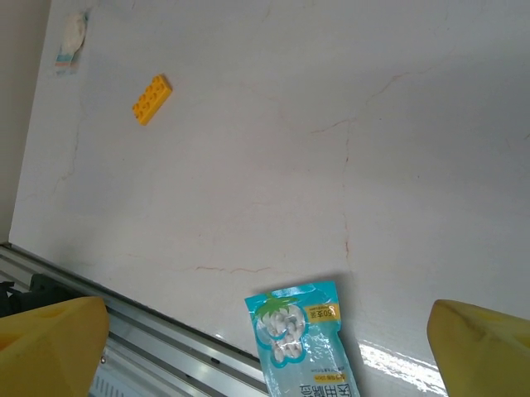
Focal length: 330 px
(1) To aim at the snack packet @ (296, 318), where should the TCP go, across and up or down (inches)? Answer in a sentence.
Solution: Lining up the fingers on the snack packet @ (296, 318) means moving them 1.0 inches to the right and 5.6 inches down.
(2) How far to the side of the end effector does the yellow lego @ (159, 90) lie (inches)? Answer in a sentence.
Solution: Compared with the fingertips, the yellow lego @ (159, 90) sits off to the side by 5.4 inches to the left.
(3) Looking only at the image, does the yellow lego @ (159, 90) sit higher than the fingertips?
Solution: Yes.
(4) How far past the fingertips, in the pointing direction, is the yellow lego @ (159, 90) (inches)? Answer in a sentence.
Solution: Moving straight along its axis, the tool tip reaches the level of the yellow lego @ (159, 90) after 14.2 inches.
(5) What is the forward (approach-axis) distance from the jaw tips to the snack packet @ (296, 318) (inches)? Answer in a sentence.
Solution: In the gripper's forward direction, the gap from the tips to the snack packet @ (296, 318) measures 5.1 inches.
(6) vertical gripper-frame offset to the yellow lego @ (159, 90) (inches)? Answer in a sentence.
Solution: The end-effector-frame vertical offset from the gripper line to the yellow lego @ (159, 90) comes out to 0.4 inches up.
